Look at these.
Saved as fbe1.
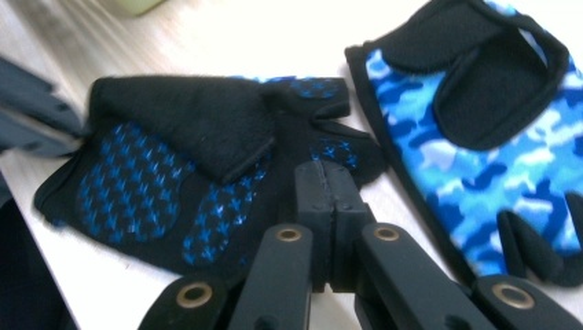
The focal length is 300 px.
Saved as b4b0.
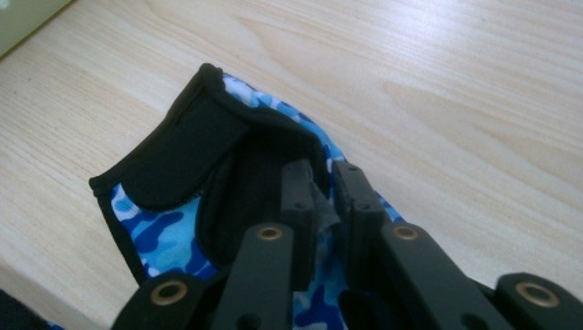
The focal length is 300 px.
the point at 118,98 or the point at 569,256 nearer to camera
The point at 569,256 is closer to the camera.
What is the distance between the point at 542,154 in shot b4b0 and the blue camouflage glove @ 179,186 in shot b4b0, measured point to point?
Close to 5.6 inches.
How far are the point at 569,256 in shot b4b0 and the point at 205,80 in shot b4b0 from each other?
About 5.8 inches.
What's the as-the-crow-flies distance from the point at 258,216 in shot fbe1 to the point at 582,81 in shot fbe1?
It's about 5.2 inches.
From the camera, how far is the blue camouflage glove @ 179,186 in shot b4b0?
The camera is 4.1 inches from the blue camouflage glove @ 179,186 in shot b4b0.
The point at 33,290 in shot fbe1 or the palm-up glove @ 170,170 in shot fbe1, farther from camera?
The point at 33,290 in shot fbe1.
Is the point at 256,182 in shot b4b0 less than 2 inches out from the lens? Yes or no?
no
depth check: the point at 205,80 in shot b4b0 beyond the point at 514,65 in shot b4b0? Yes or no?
no
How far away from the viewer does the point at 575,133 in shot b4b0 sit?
Approximately 4.9 inches.
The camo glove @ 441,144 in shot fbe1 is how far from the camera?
Somewhere near 4.3 inches.
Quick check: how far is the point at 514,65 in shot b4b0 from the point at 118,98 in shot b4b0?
Roughly 7.5 inches.
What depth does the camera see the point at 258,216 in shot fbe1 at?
Roughly 3.7 inches.
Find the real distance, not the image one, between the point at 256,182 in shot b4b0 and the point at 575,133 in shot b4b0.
Around 5.3 inches.
